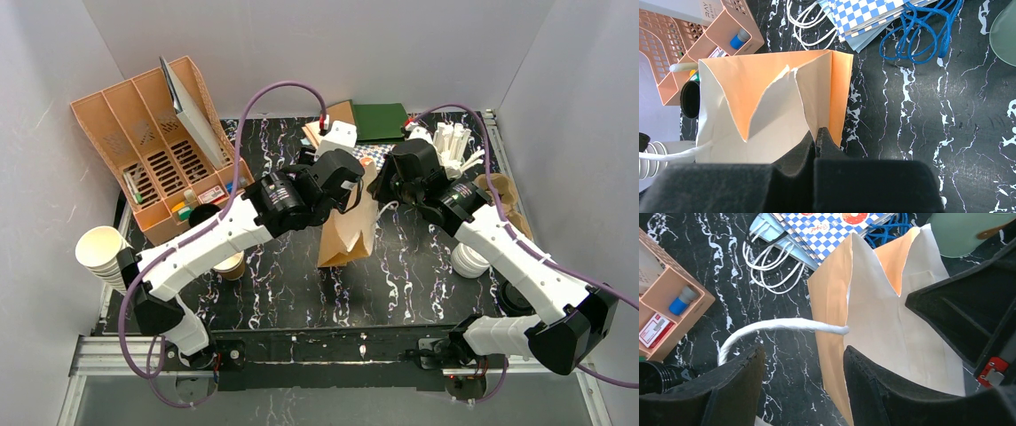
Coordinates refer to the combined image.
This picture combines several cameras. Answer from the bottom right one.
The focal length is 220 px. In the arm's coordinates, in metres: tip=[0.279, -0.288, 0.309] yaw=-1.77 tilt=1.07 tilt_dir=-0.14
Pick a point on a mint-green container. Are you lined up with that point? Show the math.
Mint-green container: pixel (968, 217)
Spot straight below the gripper: (821, 360)
Gap right in the picture ≈ 0.228 m
Gap up in the picture ≈ 0.206 m
Picture right, in the arm's axes = (cos(yaw), sin(yaw)) = (cos(-1.77), sin(-1.77)) = (-0.198, -0.980)
Picture up, in the arm's axes = (-sin(yaw), cos(yaw)) = (0.980, -0.198)
Move = gap right * picture right + gap up * picture up = 0.228 * (-0.198, -0.980) + 0.206 * (0.980, -0.198) = (0.157, -0.264) m
Target = tip + move = (0.279, -0.288) + (0.157, -0.264) = (0.436, -0.552) m
Distance to move = sqrt(0.157^2 + (-0.264)^2) = 0.307 m
Lined up (within 0.02 m)? 0.307 >= 0.02, so no
